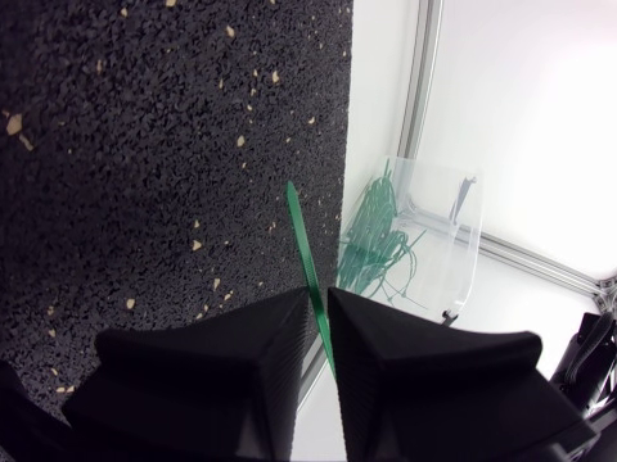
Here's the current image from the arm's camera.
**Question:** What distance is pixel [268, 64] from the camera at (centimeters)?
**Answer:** ~11.6 cm

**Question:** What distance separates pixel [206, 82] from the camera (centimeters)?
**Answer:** ~9.1 cm

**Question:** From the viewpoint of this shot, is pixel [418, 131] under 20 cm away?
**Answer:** No

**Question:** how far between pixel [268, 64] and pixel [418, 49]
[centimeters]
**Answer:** ~45.5 cm

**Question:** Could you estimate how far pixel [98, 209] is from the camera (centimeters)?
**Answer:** ~7.2 cm

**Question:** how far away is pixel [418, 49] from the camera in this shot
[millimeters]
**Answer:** ~427 mm

